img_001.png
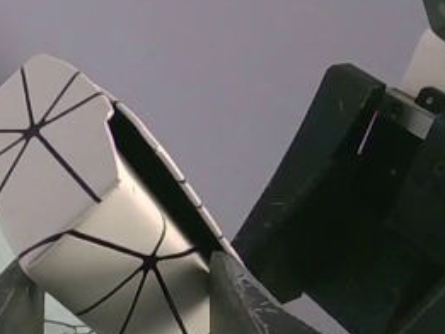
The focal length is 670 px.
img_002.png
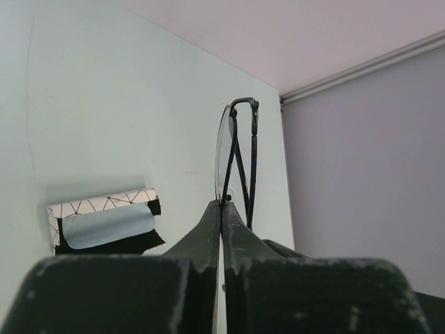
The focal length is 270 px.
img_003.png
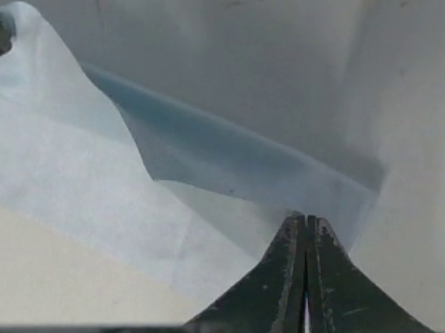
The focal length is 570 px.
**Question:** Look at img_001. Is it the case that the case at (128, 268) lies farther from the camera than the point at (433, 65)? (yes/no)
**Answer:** No

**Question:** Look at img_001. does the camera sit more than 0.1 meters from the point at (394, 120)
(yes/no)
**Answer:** Yes

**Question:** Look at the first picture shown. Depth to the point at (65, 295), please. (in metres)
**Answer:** The depth of the point at (65, 295) is 0.133 meters.

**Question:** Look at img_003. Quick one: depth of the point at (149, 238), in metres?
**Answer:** The picture puts the point at (149, 238) at a depth of 0.209 meters.

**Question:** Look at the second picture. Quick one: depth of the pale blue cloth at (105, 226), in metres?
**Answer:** The camera is separated from the pale blue cloth at (105, 226) by 0.424 meters.

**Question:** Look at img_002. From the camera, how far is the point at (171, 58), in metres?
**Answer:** In camera coordinates, the point at (171, 58) has a depth of 0.576 meters.

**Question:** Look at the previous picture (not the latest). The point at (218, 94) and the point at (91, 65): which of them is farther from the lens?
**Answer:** Between the point at (218, 94) and the point at (91, 65), the one lying at greater depth is the point at (218, 94).

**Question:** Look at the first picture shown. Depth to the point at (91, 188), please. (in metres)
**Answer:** The point at (91, 188) has a depth from the camera of 0.127 meters.

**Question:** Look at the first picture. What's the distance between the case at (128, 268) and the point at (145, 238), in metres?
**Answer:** From the case at (128, 268) to the point at (145, 238) it is 0.008 meters.

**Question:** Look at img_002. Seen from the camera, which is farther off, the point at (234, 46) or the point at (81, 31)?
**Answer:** Of the point at (234, 46) and the point at (81, 31), the one sitting further away is the point at (234, 46).

